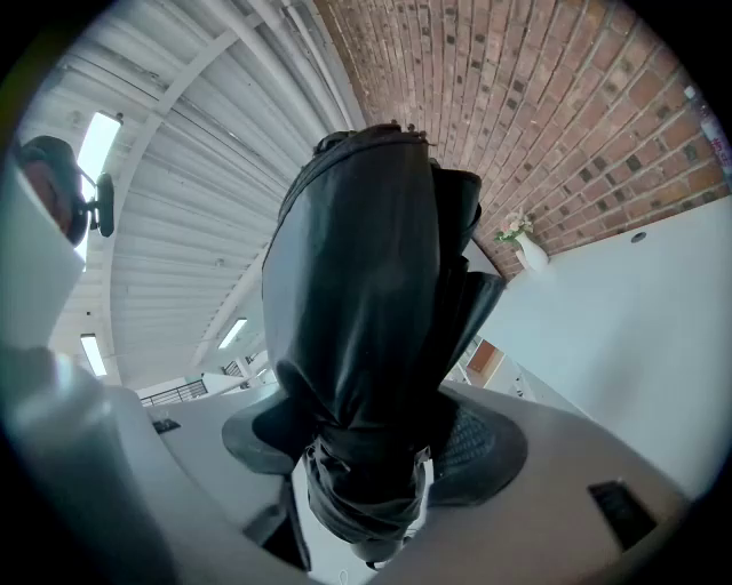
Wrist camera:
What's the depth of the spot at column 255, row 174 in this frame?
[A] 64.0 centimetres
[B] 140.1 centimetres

B

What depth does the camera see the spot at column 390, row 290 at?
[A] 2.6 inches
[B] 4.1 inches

A

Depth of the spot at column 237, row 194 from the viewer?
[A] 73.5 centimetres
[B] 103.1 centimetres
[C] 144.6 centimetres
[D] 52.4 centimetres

C

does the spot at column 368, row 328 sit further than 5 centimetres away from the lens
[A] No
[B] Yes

B

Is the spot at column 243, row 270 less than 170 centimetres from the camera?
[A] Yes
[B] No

B

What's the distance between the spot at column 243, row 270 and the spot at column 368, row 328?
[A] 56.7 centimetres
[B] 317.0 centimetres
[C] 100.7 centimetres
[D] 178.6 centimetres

B

